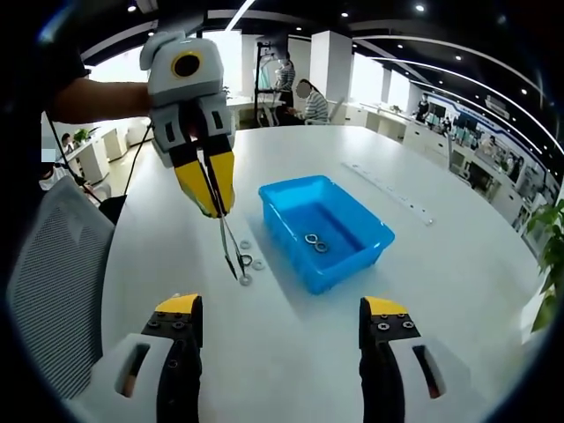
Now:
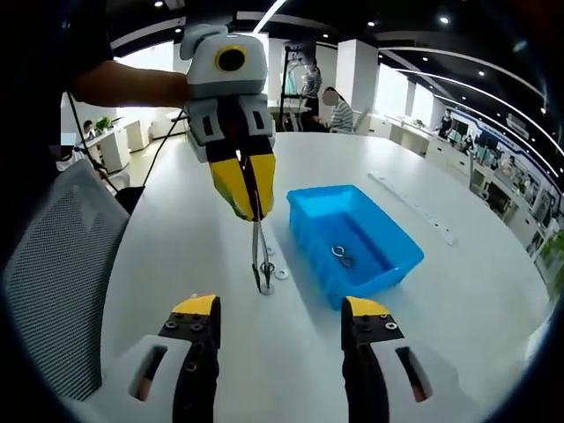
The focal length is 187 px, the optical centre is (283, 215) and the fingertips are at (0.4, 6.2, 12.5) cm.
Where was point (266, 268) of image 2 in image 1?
[239, 260]
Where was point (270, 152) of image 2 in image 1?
[228, 150]
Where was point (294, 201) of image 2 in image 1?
[266, 195]
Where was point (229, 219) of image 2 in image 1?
[202, 220]
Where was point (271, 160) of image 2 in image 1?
[230, 158]
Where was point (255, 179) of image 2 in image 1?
[215, 178]
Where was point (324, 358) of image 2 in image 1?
[308, 342]
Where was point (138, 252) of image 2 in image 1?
[126, 260]
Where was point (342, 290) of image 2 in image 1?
[316, 274]
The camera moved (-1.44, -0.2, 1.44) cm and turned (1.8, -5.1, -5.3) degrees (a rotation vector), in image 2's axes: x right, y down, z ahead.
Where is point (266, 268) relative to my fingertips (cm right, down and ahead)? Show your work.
Match in image 1: (239, 260)
Lens distortion: too large to triangulate
Depth ≈ 20.7 cm
Right of the camera = (x − centre x) × depth ÷ focal length = (266 − 283) × 20.7 ÷ 187 = -1.9 cm
Down from the camera = (y − centre y) × depth ÷ focal length = (268 − 215) × 20.7 ÷ 187 = 5.9 cm
Offset = (right, down, depth) − fingertips = (-1.9, 5.9, 20.7) − (0.4, 6.2, 12.5) = (-2.3, -0.3, 8.2) cm
Is that point where the fingertips would close? no
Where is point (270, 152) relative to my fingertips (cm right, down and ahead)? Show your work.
Match in image 1: (228, 150)
Lens distortion: too large to triangulate
Depth ≈ 14.1 cm
Right of the camera ≈ -1.0 cm
Down from the camera ≈ -5.0 cm
Offset = (right, down, depth) − fingertips = (-1.0, -5.0, 14.1) − (0.4, 6.2, 12.5) = (-1.4, -11.2, 1.6) cm
Is that point where the fingertips would close? no
